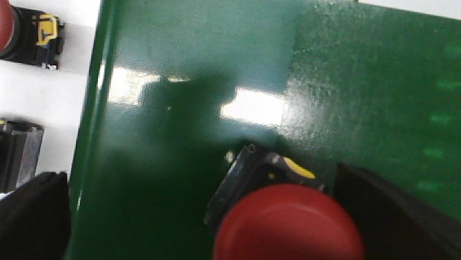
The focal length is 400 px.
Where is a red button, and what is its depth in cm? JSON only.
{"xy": [290, 254], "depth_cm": 9.2}
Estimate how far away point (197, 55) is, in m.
0.174
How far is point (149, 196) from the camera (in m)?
0.175
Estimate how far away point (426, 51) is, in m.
0.174
